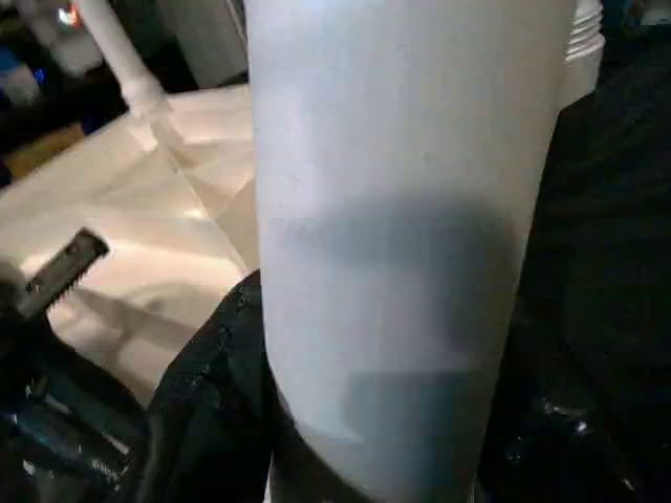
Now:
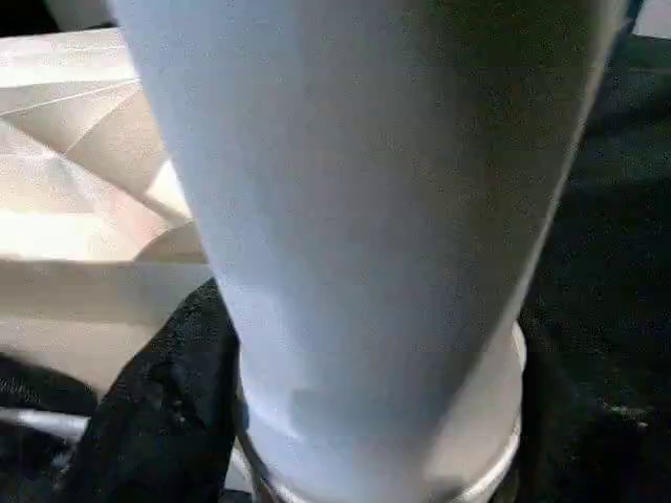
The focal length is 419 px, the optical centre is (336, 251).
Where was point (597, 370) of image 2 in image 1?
on the gripper
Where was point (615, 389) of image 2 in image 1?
on the gripper
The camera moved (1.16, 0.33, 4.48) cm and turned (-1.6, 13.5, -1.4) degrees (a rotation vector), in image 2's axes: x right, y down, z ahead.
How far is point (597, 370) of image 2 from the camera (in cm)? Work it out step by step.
Same point in image 1: it moves with the camera, so can't triangulate
Depth ~ 6.7 cm
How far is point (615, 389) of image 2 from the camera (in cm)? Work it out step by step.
Same point in image 1: it moves with the camera, so can't triangulate
Depth ~ 6.3 cm
